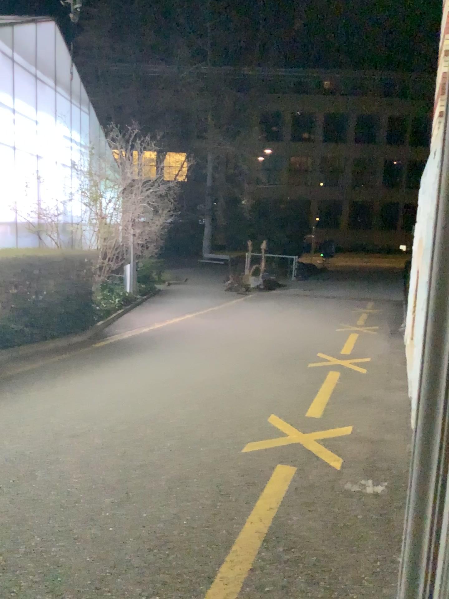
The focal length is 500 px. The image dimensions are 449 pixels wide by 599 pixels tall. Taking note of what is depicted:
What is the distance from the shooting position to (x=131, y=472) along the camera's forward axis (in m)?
3.65

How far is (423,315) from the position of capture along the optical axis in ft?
2.95

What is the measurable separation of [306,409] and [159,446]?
1625 millimetres

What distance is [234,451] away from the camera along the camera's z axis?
407 cm

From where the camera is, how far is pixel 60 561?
2.64 metres

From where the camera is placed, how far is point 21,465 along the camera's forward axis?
3713mm

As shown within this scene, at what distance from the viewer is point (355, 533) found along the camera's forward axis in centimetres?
293

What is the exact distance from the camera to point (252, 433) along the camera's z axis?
444 cm

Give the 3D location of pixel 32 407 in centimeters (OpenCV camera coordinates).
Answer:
(-191, 114, 495)

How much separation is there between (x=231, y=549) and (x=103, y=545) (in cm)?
72

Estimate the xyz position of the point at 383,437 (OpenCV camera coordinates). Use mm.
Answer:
(1403, 1268, 4348)

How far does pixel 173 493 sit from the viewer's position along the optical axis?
3369mm

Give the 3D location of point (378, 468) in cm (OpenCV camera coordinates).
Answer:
(119, 134, 379)

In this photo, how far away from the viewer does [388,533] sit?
2.96m

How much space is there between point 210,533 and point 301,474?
0.99 m
